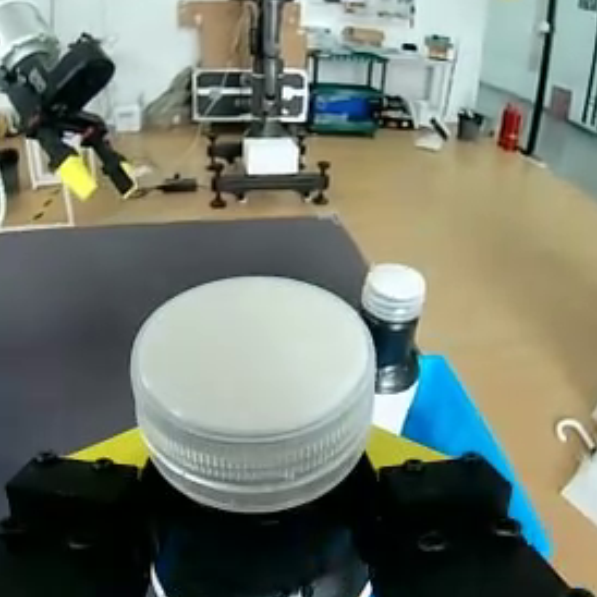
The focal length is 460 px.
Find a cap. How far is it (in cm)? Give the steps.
Position in the image: (253, 386)
Opposite edges: (133, 395), (373, 395)
Apparent size = 373 - 133 = 240 px
True size: about 4.3 cm
Distance = focal length * true size / apparent size = 460 * 4.3 / 240 = 8.2 cm
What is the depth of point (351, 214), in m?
2.655
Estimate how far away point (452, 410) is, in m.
0.382
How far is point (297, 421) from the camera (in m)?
0.070
